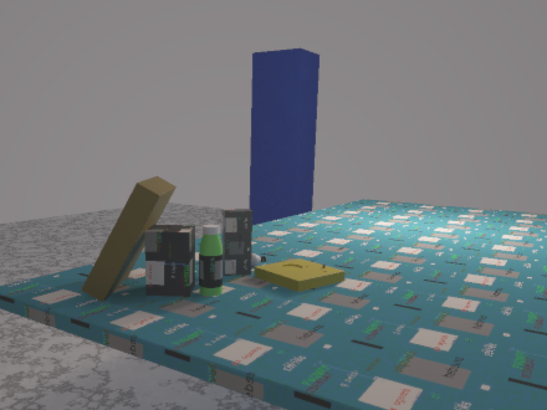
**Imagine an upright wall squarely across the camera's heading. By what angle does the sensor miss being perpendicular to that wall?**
83 degrees.

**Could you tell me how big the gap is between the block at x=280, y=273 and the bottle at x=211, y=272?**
0.114 m.

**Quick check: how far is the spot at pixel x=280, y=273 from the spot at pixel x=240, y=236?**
0.117 m.

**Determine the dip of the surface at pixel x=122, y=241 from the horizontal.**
90 degrees.

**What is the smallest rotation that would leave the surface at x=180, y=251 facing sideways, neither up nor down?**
0 degrees.

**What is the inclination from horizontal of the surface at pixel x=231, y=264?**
90 degrees.

